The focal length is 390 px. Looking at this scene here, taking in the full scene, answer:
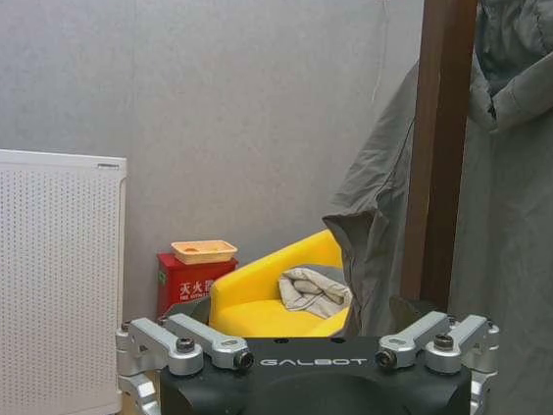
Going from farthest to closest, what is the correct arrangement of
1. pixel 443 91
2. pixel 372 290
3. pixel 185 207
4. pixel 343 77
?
pixel 343 77, pixel 185 207, pixel 372 290, pixel 443 91

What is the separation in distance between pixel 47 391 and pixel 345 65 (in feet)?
7.167

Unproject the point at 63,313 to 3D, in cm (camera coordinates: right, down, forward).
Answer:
(-74.3, 37.0, 133.7)

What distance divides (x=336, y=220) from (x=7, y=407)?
139.6 cm

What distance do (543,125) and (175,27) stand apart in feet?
5.920

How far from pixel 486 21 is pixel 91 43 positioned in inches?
65.38

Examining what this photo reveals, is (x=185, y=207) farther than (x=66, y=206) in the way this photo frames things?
Yes

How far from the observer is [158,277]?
73.28 inches

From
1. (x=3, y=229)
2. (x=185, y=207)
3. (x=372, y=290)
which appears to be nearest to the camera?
(x=372, y=290)

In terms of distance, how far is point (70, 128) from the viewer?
162.9cm

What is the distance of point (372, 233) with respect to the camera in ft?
1.761

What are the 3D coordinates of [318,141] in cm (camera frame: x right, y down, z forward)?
(24.8, -39.0, 230.1)

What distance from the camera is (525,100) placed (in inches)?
13.03

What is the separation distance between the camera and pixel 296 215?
2282mm

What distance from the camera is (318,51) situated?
7.318ft

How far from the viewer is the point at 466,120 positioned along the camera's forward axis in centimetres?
37.4

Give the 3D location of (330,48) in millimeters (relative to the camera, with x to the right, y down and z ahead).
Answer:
(320, -932, 2272)

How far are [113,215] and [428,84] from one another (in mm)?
1262

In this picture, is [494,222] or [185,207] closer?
[494,222]

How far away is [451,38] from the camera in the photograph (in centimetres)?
36.1

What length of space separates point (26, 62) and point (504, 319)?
5.926ft

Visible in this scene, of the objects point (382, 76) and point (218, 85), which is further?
point (382, 76)

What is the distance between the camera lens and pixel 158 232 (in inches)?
73.59
